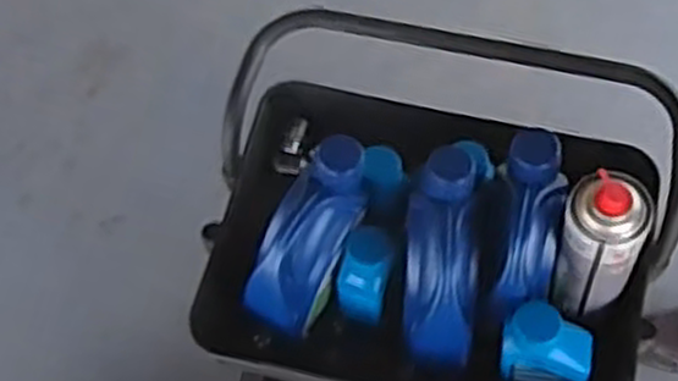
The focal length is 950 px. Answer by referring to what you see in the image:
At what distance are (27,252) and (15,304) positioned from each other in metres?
0.099

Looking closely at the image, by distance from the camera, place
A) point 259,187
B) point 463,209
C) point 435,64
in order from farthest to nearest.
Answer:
point 435,64
point 259,187
point 463,209

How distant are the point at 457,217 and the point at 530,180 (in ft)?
0.212

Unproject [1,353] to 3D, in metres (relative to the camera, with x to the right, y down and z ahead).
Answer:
(-0.611, 0.296, 1.707)

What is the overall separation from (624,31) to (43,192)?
1.129 meters

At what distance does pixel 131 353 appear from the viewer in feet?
5.496

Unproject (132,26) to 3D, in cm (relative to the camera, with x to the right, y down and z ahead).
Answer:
(-40.9, -32.6, 187.2)

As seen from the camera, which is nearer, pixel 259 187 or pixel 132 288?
pixel 259 187

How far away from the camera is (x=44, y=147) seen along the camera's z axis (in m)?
1.712

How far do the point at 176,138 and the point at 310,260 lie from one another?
100.7cm

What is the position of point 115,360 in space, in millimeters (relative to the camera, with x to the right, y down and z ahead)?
(-398, 303, 1677)

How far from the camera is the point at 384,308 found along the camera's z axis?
2.724ft

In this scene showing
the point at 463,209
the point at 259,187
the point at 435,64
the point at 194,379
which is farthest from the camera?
the point at 435,64

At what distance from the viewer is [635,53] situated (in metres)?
1.807

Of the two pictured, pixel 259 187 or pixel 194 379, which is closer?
pixel 259 187

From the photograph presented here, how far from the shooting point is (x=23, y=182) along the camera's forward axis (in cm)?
169.3

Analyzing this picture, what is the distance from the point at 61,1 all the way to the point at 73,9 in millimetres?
37

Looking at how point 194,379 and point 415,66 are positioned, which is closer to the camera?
point 194,379

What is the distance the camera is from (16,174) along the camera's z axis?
1.693 metres

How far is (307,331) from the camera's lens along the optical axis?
882 mm

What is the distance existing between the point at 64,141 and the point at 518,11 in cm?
89.9

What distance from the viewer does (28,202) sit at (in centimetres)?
169.1

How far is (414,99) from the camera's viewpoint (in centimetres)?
184.2
